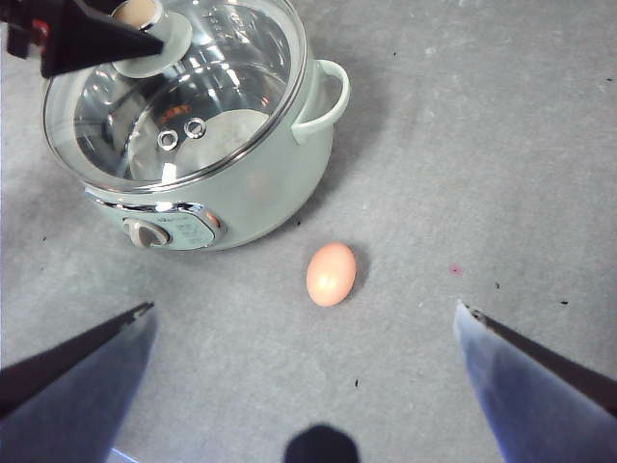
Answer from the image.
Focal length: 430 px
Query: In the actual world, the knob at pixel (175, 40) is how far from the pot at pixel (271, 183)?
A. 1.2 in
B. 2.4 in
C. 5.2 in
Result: C.
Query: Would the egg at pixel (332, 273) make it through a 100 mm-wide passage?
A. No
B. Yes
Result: B.
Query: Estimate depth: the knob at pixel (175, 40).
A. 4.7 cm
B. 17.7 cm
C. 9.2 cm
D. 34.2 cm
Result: D.
